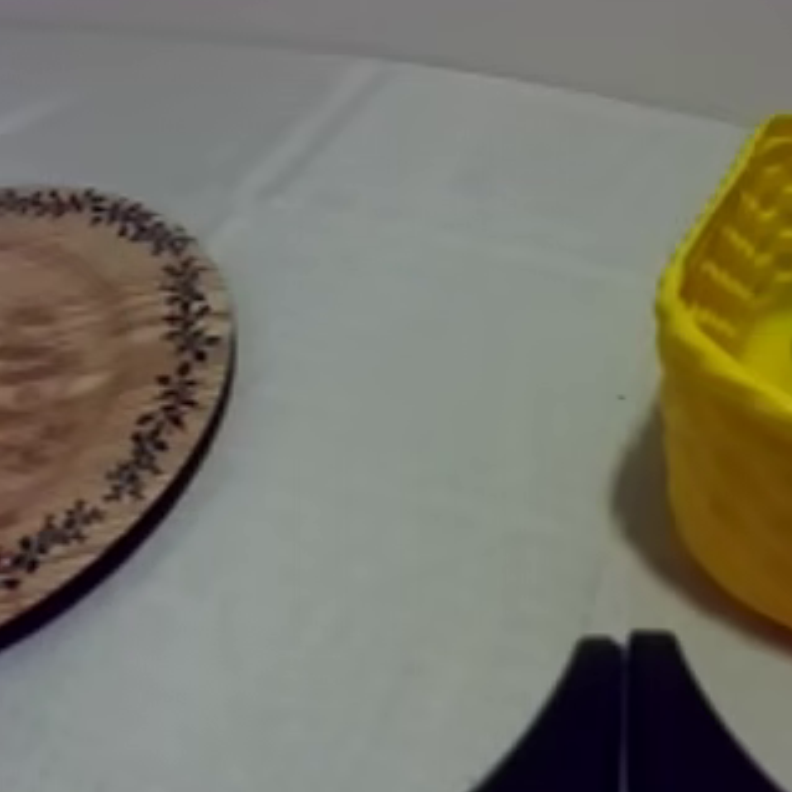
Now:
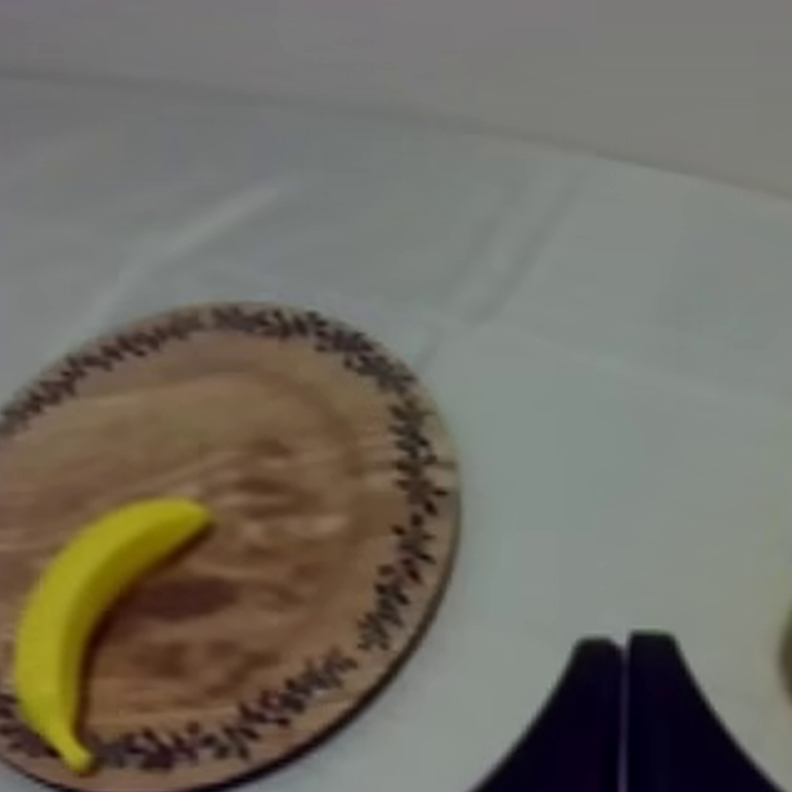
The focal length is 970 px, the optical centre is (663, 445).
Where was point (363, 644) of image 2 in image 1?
[113, 494]
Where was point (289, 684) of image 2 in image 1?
[24, 543]
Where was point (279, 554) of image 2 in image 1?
[28, 416]
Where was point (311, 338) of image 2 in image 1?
[86, 213]
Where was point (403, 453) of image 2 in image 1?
[174, 307]
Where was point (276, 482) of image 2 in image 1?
[34, 348]
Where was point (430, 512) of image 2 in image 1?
[199, 359]
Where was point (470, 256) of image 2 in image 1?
[261, 145]
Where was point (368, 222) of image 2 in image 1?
[157, 121]
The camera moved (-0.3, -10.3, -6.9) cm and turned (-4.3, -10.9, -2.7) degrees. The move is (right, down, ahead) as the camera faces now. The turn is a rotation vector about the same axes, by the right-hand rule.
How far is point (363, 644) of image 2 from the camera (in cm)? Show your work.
In image 1: (113, 494)
Lens distortion: too large to triangulate
Estimated depth ≈ 40.8 cm
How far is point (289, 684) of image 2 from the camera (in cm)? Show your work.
In image 1: (24, 543)
Lens distortion: too large to triangulate
Estimated depth ≈ 39.3 cm
